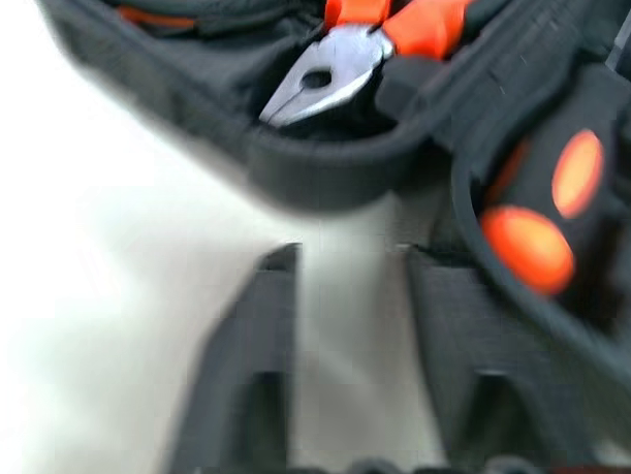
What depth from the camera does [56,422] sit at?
0.085 m

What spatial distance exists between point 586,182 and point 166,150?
0.113 metres

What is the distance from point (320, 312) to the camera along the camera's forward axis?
0.102 m

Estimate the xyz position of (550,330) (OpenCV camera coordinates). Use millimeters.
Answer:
(37, 15, 64)

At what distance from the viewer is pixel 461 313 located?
0.066 m

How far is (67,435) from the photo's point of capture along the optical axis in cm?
8.4

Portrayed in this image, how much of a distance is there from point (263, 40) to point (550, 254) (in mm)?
94

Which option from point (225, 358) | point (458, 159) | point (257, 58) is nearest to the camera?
point (225, 358)

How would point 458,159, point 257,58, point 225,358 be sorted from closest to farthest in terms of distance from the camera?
1. point 225,358
2. point 458,159
3. point 257,58

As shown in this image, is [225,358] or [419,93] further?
[419,93]

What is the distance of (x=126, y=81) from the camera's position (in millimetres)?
112

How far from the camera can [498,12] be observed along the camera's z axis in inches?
4.70

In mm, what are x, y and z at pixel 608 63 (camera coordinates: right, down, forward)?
(94, -56, 128)

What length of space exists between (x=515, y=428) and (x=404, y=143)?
5.8 centimetres

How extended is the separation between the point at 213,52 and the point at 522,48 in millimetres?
85

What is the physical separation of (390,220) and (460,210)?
0.129 ft

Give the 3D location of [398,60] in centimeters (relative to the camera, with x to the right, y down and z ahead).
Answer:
(2.2, -4.7, 10.8)

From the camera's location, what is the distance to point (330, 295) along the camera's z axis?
0.345 feet

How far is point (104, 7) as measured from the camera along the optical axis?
0.104 meters

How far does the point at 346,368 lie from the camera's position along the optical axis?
0.094 meters

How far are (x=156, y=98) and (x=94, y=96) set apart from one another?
0.118 ft

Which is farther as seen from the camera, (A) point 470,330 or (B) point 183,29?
(B) point 183,29
